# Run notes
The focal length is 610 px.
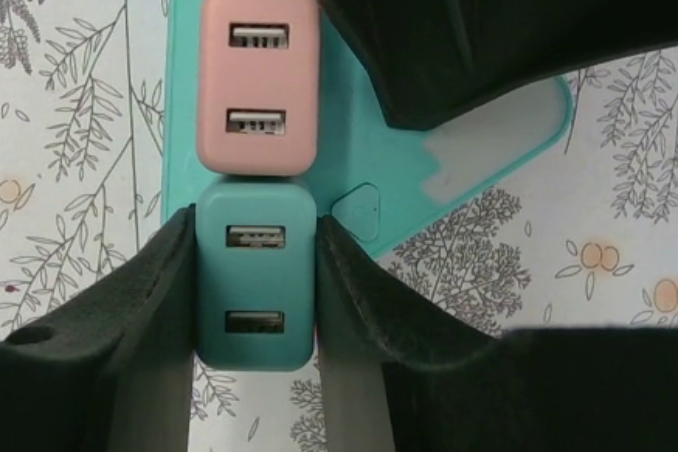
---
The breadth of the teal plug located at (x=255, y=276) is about 19 mm.
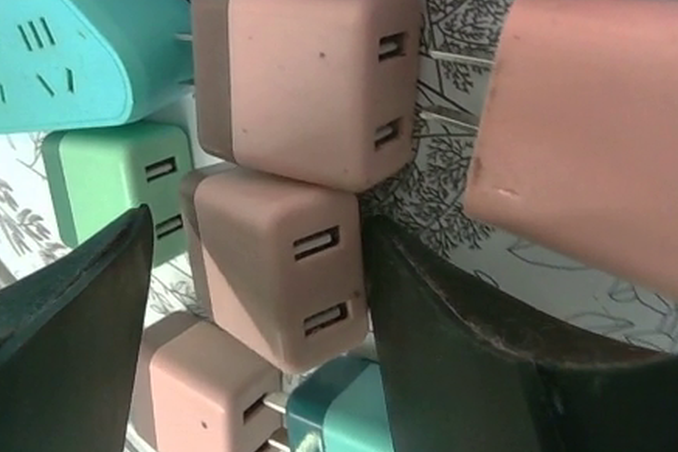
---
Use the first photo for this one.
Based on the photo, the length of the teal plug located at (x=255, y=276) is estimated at 39 mm.
